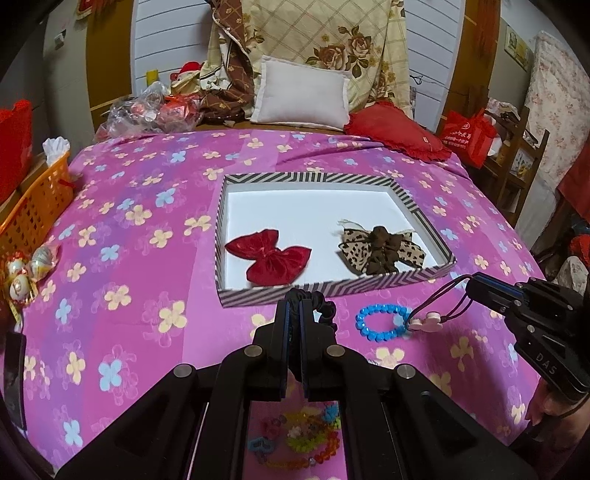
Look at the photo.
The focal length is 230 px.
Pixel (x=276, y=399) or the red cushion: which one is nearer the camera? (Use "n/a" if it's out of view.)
pixel (x=276, y=399)
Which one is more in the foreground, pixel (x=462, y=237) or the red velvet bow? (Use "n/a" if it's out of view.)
red velvet bow
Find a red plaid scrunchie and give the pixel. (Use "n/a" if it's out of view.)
n/a
